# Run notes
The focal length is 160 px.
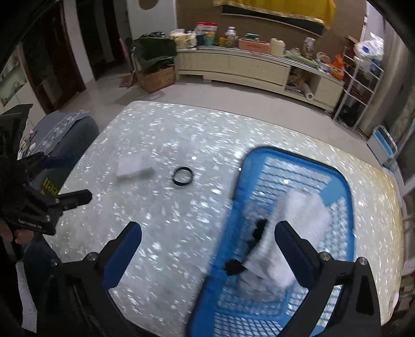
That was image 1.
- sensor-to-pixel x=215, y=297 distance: 201 millimeters
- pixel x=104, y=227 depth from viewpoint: 268 millimeters
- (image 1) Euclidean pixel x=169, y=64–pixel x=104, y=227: 1651 millimeters
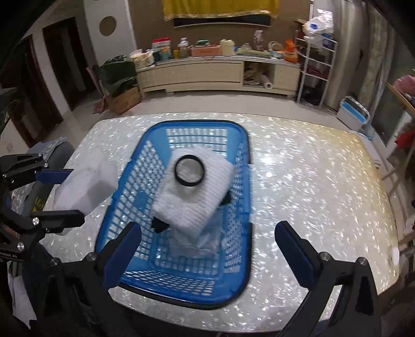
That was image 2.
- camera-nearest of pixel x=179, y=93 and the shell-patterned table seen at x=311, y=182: the shell-patterned table seen at x=311, y=182
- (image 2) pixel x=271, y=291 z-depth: 197 millimeters
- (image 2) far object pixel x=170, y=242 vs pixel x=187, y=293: pixel x=170, y=242
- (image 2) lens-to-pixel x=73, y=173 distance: 106 millimeters
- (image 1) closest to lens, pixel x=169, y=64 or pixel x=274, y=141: pixel x=274, y=141
